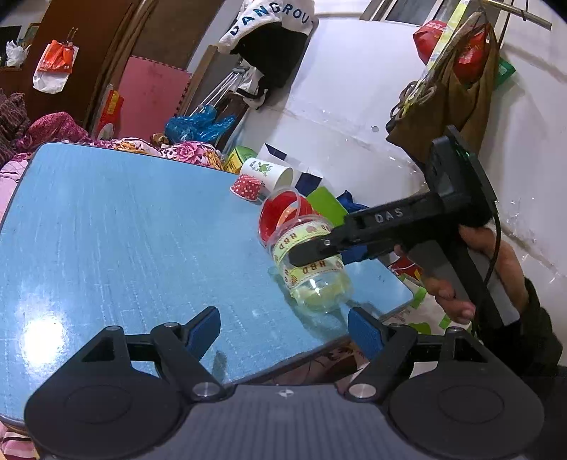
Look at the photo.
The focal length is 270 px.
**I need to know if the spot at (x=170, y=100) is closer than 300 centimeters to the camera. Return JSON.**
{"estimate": true}

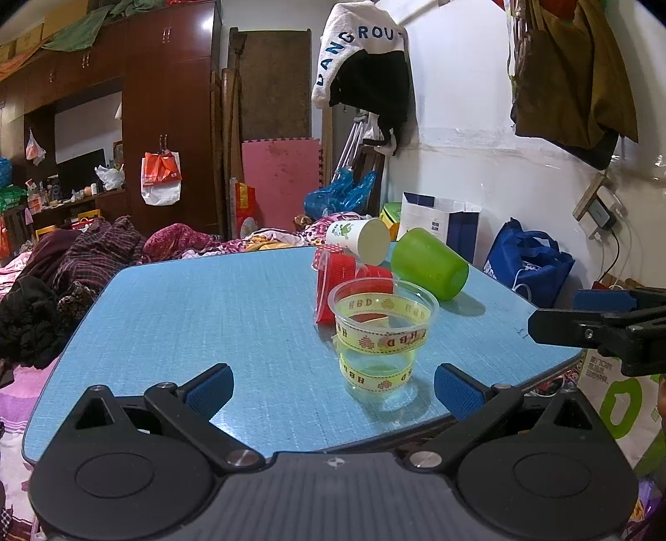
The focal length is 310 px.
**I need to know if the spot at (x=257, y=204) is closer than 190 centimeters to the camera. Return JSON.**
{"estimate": false}

